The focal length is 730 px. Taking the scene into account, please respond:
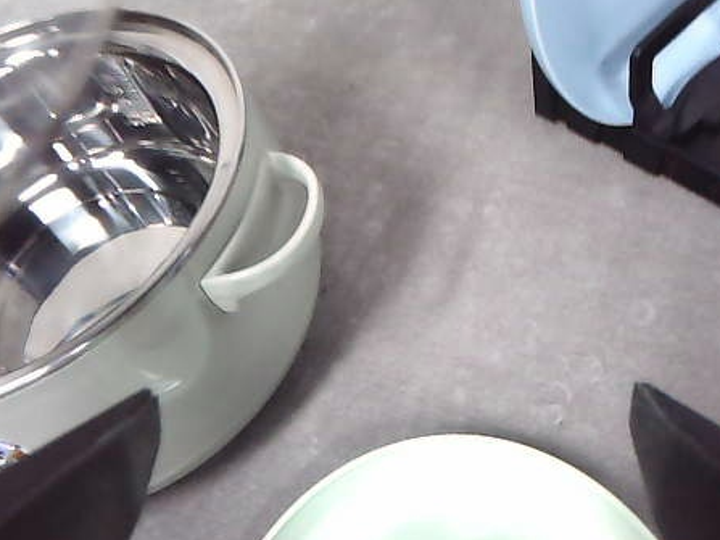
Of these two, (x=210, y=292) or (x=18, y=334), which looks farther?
(x=18, y=334)

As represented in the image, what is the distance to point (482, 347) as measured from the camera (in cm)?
38.9

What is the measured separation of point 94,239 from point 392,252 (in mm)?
186

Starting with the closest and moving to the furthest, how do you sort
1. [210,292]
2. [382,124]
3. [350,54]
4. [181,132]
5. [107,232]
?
[210,292] → [181,132] → [107,232] → [382,124] → [350,54]

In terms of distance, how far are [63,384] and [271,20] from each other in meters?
0.404

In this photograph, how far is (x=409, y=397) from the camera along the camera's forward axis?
38.4 cm

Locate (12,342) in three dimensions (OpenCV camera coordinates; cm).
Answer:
(-19.4, 4.0, 42.3)

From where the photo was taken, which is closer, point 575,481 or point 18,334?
point 575,481

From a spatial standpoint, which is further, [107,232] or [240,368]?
[107,232]

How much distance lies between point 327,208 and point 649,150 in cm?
19.9

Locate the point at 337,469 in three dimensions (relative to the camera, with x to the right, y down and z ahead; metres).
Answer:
(-0.011, 0.100, 0.372)

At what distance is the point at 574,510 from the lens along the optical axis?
12.61 inches

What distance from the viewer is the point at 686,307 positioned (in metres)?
0.374

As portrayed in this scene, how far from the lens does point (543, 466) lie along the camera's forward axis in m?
0.324

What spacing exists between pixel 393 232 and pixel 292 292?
111 mm

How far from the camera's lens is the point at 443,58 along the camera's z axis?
0.524 metres

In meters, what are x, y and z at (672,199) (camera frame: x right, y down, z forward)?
(0.180, -0.041, 0.412)

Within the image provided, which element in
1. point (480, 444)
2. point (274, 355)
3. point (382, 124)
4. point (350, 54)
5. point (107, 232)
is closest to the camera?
point (480, 444)

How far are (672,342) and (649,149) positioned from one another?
117 millimetres

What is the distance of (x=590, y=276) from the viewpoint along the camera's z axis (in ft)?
1.302

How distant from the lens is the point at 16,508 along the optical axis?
0.290 ft

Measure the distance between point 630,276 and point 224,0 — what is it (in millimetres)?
428

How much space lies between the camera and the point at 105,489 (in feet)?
0.351
